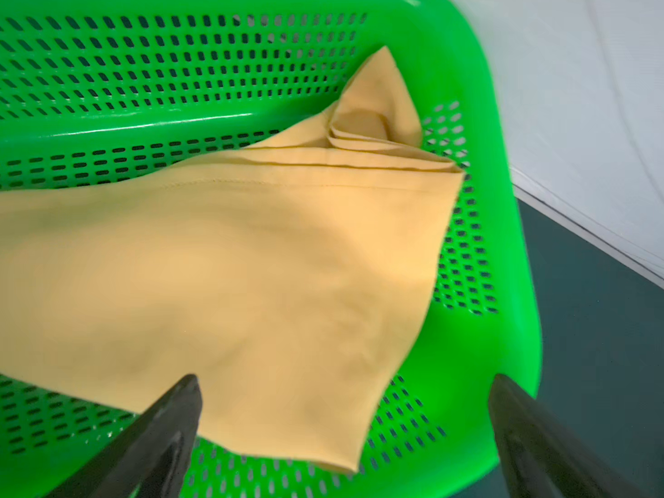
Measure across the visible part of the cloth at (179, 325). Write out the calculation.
True size ≈ 24.4 cm
Endpoints: (23, 380), (444, 233)
Size in the image = √((444 − 23)² + (380 − 233)²) = 446 px
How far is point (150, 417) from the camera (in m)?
0.075
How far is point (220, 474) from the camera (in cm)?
17.0
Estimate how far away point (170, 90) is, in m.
0.180
